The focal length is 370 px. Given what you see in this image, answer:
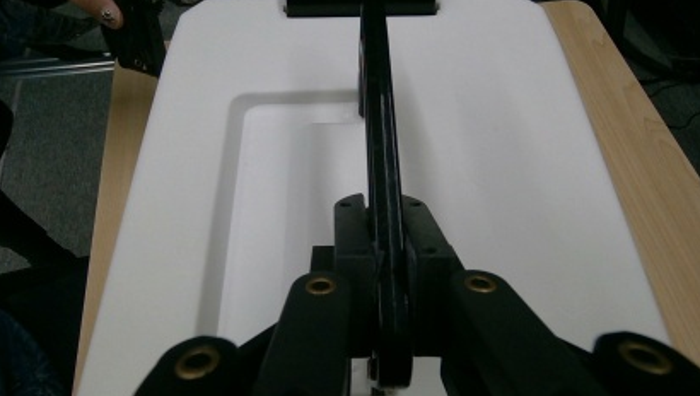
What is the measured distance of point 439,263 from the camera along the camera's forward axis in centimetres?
7.7

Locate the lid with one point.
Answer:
(497,164)

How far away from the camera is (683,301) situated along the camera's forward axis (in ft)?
1.071

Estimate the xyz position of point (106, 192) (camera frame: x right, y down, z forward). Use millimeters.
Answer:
(-239, -6, 360)

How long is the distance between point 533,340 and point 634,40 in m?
1.813

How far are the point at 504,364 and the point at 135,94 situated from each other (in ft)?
1.527

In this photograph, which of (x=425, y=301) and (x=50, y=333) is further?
(x=50, y=333)

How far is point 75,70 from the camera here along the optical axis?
3.830ft

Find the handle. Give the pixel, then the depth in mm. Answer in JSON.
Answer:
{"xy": [378, 128], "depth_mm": 104}

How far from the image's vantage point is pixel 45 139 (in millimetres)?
1073

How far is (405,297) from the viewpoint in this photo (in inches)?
3.19

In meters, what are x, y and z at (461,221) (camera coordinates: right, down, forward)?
(0.052, 0.011, 0.173)

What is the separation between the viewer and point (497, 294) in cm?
6.9

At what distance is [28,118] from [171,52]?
4.079 ft

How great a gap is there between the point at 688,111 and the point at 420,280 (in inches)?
66.63

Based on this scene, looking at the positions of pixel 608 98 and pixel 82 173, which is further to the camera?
pixel 82 173

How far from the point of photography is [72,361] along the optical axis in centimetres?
37.2

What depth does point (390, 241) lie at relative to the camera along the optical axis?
0.284ft

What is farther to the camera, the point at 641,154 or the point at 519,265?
the point at 641,154
